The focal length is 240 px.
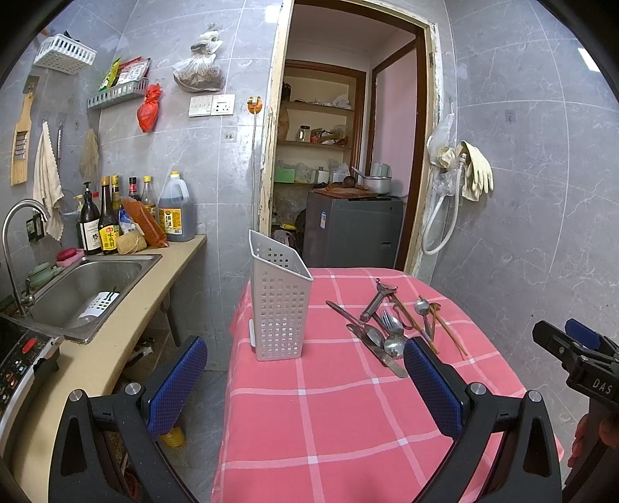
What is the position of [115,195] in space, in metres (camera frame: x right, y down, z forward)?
(-0.685, -0.268, 0.623)

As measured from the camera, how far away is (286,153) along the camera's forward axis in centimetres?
201.5

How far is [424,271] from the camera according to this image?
1094 millimetres

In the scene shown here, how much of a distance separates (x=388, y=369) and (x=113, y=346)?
44.5 centimetres

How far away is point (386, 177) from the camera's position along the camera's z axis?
1.423 meters

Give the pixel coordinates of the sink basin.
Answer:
(85, 283)

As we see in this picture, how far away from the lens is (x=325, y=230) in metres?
1.373

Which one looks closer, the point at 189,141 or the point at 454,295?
the point at 189,141

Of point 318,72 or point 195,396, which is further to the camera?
point 318,72

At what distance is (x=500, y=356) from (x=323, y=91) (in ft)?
7.798

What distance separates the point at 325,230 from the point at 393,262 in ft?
1.722

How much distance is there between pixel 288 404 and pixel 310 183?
1997 mm

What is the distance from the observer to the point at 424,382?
0.082 m

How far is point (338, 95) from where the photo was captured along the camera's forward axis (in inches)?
71.88

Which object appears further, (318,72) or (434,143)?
(318,72)

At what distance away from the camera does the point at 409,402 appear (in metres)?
0.261

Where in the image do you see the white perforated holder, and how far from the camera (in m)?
[279,306], 0.303 m

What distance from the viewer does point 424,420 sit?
9.02 inches

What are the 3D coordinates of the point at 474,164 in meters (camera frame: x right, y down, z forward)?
(0.638, -0.401, 0.671)
